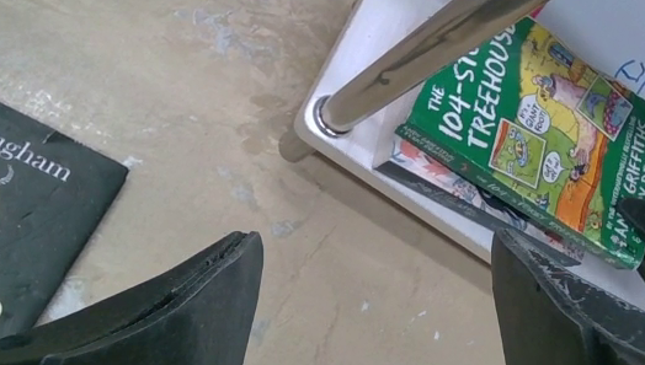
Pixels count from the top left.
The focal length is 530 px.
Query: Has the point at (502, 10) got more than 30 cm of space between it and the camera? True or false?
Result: False
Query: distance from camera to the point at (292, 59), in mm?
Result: Approximately 426 mm
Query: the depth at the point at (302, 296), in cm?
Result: Approximately 38.1 cm
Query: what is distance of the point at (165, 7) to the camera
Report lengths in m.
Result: Approximately 0.386 m
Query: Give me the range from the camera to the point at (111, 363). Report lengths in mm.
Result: Approximately 78 mm
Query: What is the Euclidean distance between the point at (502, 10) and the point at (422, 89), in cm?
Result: Approximately 11.2 cm
